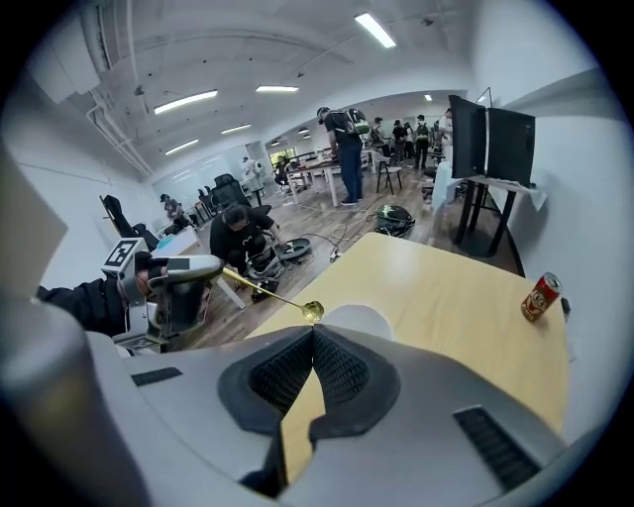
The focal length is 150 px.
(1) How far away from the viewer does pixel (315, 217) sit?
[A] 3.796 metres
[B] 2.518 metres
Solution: B
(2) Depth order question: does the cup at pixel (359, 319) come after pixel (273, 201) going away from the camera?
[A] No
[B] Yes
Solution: A
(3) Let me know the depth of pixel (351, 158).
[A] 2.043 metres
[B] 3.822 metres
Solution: A
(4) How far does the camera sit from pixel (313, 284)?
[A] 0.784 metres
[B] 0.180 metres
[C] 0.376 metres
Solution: C
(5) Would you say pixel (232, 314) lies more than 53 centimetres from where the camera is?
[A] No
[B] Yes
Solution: B
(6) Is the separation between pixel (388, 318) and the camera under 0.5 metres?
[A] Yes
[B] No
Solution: A
